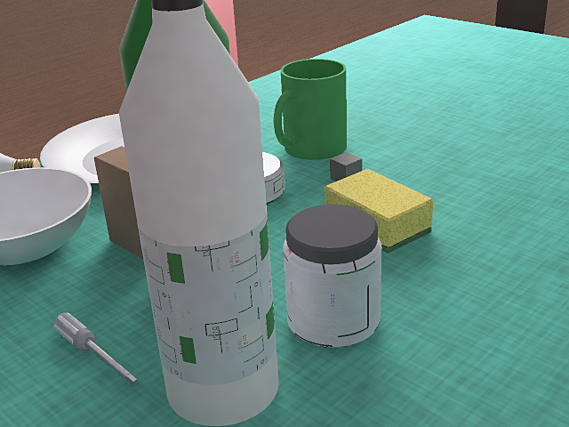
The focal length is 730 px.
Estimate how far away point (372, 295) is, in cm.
59.2
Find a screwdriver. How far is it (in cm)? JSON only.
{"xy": [87, 342], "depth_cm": 61.1}
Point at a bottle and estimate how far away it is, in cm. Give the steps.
Pixel: (202, 218)
Edges: (136, 216), (265, 207)
Size in pixels = sqrt((265 - 136)**2 + (216 - 207)**2) = 129 px
True size ~ 8.4 cm
Distance from the camera = focal length * true size / size in pixels = 730 * 8.4 / 129 = 47.5 cm
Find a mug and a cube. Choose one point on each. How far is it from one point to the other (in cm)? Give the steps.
Mug: pixel (312, 108), depth ~ 89.6 cm
Cube: pixel (344, 166), depth ~ 85.0 cm
Difference across the image ~ 8.2 cm
Depth difference = 89.6 - 85.0 = 4.6 cm
Distance = sqrt(difference across the image**2 + depth difference**2) = sqrt(8.2**2 + 4.6**2) = 9.4 cm
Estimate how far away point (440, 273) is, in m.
0.695
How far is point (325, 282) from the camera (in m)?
0.570
